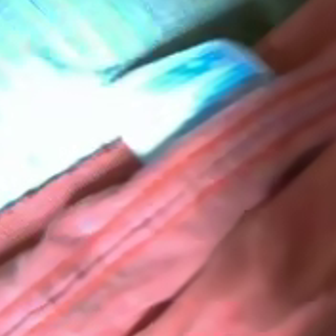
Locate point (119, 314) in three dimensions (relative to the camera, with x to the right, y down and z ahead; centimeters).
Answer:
(-0.9, 3.0, 13.0)

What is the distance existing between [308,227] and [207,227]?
0.066 ft

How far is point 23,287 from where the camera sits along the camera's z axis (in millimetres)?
132

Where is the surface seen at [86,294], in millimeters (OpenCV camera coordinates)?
(-16, 25, 129)

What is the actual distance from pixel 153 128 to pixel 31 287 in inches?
1.59

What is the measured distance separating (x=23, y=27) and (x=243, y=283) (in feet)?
0.21

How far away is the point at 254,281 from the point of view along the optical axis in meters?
0.12

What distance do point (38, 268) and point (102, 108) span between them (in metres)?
0.04

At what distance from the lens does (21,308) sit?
0.13m

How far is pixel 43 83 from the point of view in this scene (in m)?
0.13

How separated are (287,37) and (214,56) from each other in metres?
0.01

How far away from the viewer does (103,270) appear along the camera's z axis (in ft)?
0.42

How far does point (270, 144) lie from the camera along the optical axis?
0.11 metres

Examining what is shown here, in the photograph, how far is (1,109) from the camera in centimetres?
13.5

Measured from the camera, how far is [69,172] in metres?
0.14

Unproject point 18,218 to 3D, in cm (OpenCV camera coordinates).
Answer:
(-3.2, 1.1, 14.3)

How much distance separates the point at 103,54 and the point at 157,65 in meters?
0.01

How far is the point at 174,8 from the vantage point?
121mm
